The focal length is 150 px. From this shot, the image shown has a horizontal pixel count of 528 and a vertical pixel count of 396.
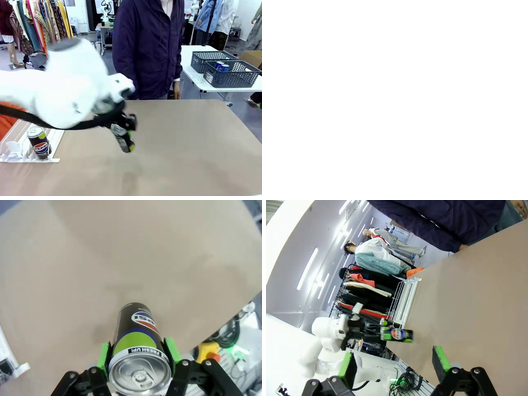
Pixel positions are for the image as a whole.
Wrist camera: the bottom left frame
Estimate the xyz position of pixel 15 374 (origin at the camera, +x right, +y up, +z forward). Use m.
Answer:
(-0.290, -0.169, 0.249)

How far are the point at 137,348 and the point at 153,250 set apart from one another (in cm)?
27.0

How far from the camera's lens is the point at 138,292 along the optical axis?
32.0 centimetres

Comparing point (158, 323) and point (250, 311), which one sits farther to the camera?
point (250, 311)

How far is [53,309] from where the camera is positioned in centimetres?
29.2

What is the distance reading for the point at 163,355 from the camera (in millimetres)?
111

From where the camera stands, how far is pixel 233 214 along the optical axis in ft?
1.204

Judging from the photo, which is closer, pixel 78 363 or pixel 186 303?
pixel 78 363

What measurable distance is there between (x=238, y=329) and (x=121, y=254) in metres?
0.524

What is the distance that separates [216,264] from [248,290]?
15.2 cm

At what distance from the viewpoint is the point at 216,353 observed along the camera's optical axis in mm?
432

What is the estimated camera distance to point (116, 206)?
12.11 inches

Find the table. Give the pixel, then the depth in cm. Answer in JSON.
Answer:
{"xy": [123, 249], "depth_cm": 31.3}

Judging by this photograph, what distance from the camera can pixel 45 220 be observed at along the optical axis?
11.03 inches

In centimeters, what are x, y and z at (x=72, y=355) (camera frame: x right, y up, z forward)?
(-13.8, -11.2, 30.1)

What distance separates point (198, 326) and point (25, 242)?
0.483m

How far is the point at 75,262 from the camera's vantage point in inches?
11.71

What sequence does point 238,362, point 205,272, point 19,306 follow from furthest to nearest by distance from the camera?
1. point 238,362
2. point 205,272
3. point 19,306
